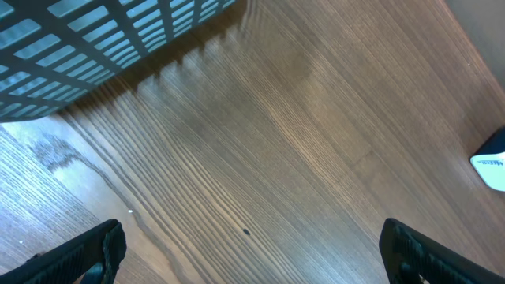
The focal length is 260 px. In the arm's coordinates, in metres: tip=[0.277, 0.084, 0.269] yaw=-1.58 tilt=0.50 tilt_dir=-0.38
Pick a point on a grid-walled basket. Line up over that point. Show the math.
Grid-walled basket: pixel (72, 40)
Where the gripper would land: (213, 166)
Error right in the picture ~ -0.108 m
Error up in the picture ~ 0.105 m
Picture right, in the arm's axes = (cos(yaw), sin(yaw)) = (cos(-1.58), sin(-1.58)) = (-0.009, -1.000)
Picture up, in the arm's axes = (-sin(yaw), cos(yaw)) = (1.000, -0.009)
Move = error right * picture right + error up * picture up = -0.108 * (-0.009, -1.000) + 0.105 * (1.000, -0.009) = (0.106, 0.107) m
Target = tip + move = (0.277, 0.084) + (0.106, 0.107) = (0.383, 0.191) m
Distance to move = sqrt(0.106**2 + 0.107**2) = 0.151 m
Lined up before the move (within 0.02 m)? 0.151 >= 0.02, so no
